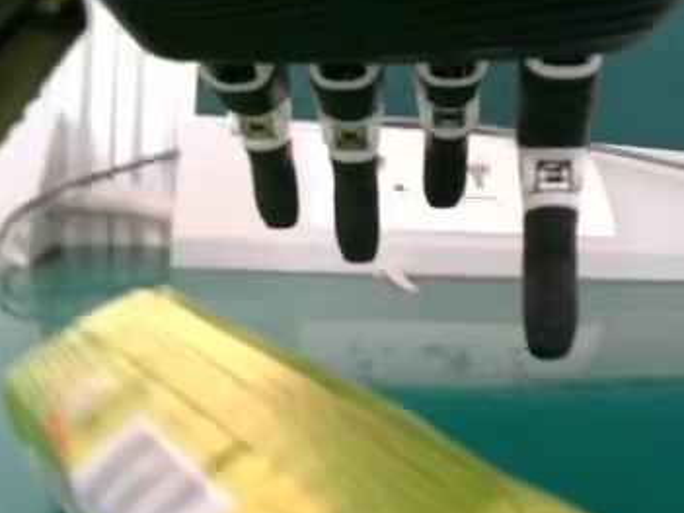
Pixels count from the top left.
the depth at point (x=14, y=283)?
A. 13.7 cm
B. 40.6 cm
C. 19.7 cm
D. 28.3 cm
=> B. 40.6 cm
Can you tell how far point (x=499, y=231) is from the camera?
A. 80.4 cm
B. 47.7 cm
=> B. 47.7 cm
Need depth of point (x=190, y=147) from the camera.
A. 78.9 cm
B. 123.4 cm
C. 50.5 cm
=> C. 50.5 cm
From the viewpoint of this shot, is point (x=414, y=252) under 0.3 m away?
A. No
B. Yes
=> A. No
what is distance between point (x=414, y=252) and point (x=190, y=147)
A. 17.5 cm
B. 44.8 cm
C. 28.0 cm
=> A. 17.5 cm
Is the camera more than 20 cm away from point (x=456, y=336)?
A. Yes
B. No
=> A. Yes
